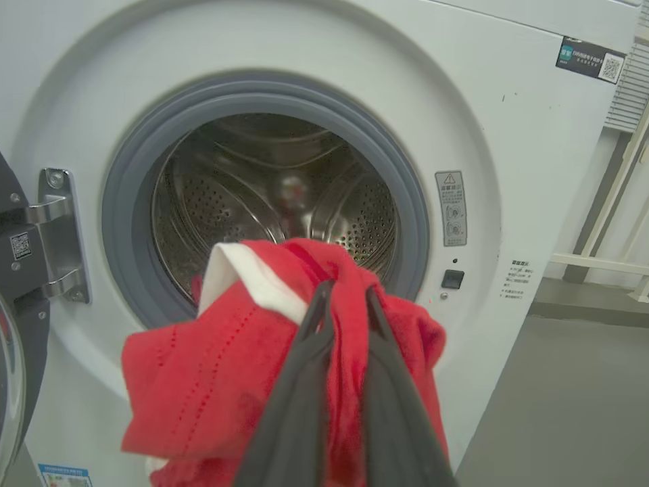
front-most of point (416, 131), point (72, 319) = point (416, 131)
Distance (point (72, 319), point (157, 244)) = 12 centimetres
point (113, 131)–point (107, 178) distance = 4 centimetres
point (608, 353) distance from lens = 110 centimetres
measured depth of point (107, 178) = 32 centimetres
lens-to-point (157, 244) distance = 41 centimetres
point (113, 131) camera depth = 31 centimetres
